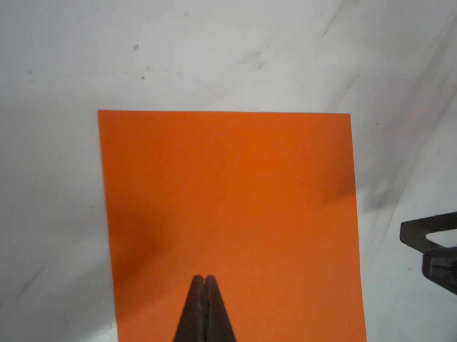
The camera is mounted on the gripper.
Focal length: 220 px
- Could you estimate how far the orange paper seen at (230, 190) is from the fingertips of the gripper, in inches?
= 2.2
